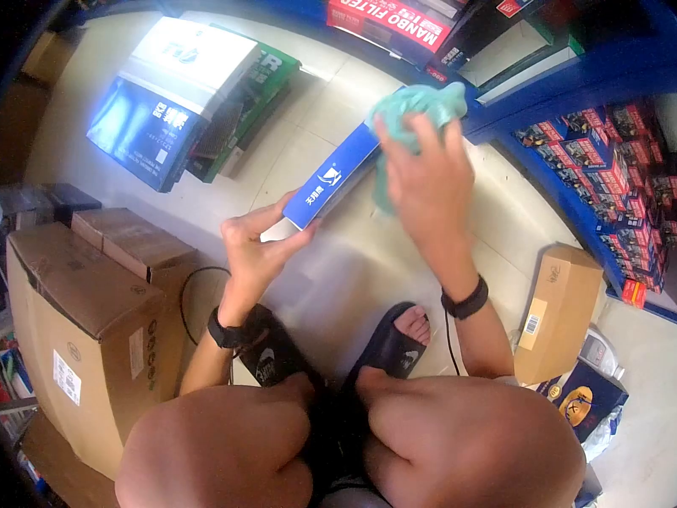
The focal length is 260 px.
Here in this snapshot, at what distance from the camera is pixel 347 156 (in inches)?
10.50

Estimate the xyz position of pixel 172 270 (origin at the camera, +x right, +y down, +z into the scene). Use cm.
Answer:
(-31.0, 2.6, 41.0)

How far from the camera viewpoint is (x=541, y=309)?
1.630 feet

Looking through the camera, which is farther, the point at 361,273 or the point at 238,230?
the point at 361,273

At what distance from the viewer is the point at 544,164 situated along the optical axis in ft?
1.317

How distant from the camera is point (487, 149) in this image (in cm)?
49.0

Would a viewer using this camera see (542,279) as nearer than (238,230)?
No

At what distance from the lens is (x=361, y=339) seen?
21.26 inches

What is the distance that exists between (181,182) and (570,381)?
122.6 centimetres

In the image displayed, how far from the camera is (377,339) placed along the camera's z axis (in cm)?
52.7

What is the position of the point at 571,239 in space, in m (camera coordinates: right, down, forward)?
(0.677, -0.053, 0.532)

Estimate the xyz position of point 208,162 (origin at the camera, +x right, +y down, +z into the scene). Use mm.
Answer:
(-215, -149, 369)

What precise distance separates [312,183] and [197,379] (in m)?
0.311

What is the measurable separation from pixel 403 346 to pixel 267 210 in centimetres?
38.1

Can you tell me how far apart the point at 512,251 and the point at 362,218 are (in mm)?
383

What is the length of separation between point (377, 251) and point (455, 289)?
255 mm

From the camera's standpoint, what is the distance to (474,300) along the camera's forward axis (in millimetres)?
280

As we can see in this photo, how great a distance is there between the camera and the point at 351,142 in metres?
0.263

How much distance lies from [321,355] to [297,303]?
12.7cm

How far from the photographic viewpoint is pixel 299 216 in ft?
0.895
